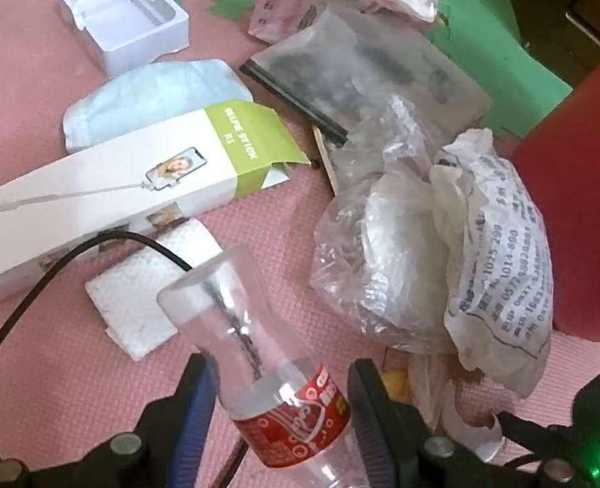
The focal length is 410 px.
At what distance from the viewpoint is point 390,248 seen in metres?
0.235

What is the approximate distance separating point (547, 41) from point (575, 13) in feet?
0.210

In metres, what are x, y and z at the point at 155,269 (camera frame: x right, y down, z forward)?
(-0.081, 0.014, 0.218)

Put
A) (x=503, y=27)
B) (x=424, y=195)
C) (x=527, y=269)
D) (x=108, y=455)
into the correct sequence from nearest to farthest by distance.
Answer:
(x=108, y=455) < (x=527, y=269) < (x=424, y=195) < (x=503, y=27)

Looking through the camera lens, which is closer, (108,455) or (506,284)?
(108,455)

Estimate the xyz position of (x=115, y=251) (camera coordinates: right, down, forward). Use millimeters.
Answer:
(-112, 4, 230)

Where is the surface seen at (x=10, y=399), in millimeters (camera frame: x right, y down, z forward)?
(-171, 91, 184)

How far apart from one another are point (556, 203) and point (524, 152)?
0.224 feet

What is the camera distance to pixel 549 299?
0.191 metres

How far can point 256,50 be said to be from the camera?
31.5 centimetres

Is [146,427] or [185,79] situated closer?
[146,427]

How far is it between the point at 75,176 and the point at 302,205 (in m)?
0.146

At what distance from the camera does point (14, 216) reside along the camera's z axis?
18.0 cm

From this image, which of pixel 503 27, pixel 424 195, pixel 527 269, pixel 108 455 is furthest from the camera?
pixel 503 27

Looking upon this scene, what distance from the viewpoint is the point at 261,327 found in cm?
10.6

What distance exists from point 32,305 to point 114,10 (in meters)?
0.259

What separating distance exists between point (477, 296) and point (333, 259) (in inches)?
3.35

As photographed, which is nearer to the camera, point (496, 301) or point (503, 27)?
point (496, 301)

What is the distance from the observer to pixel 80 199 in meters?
0.194

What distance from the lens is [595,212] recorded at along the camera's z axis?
210mm

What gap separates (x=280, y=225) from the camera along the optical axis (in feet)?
0.870

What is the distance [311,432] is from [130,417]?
15.1 centimetres

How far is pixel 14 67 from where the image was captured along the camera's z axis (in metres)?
0.253
